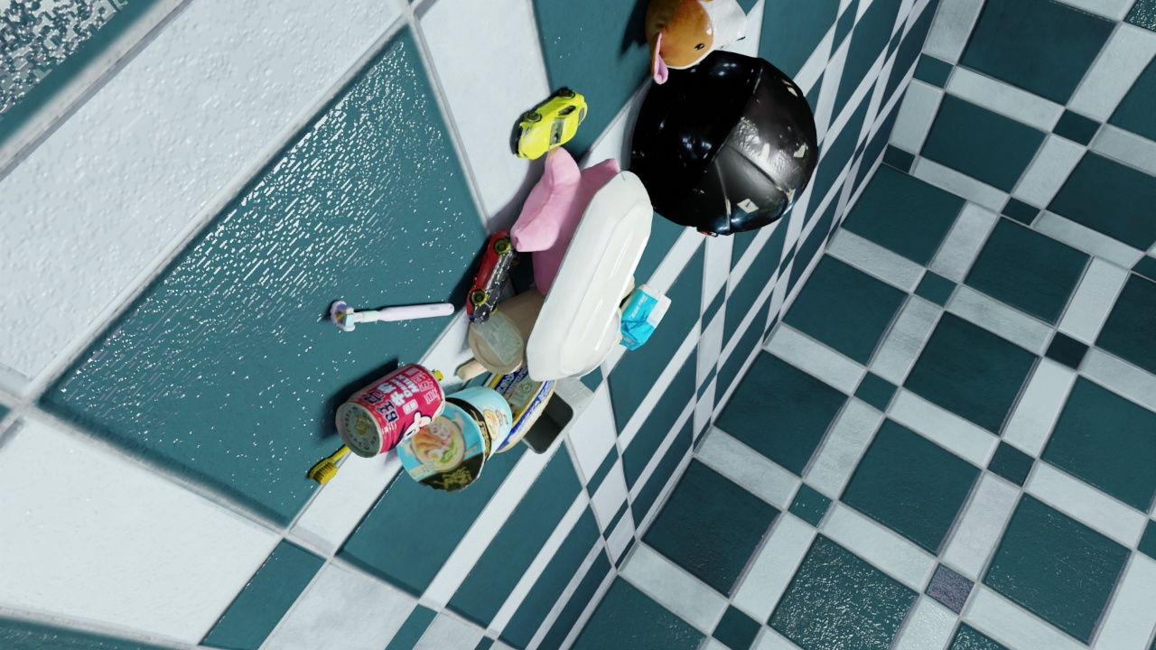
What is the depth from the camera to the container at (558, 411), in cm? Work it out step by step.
Opposite edges: (582, 382), (529, 448)
Physical size parallel to the image plane ≈ 12.1 cm
Apparent size = √((582 - 529)² + (448 - 382)²) = 85 px
Focal length ≈ 830 px
Depth = focal length × physical size / apparent size = 830 × 12.1 / 85 = 118.2 cm
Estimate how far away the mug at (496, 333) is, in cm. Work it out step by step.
Opposite edges: (535, 289), (458, 376)
Physical size parallel to the image plane ≈ 14.0 cm
Apparent size = √((535 - 458)² + (376 - 289)²) = 116 px
Depth = focal length × physical size / apparent size = 830 × 14.0 / 116 = 100.2 cm
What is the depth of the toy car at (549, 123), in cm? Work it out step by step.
Opposite edges: (511, 151), (585, 100)
Physical size parallel to the image plane ≈ 9.2 cm
Apparent size = √((585 - 511)² + (151 - 100)²) = 90 px
Depth = focal length × physical size / apparent size = 830 × 9.2 / 90 = 84.8 cm
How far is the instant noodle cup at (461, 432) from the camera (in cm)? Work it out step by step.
Opposite edges: (417, 481), (503, 396)
Physical size parallel to the image plane ≈ 14.2 cm
Apparent size = √((503 - 417)² + (481 - 396)²) = 121 px
Depth = focal length × physical size / apparent size = 830 × 14.2 / 121 = 97.4 cm
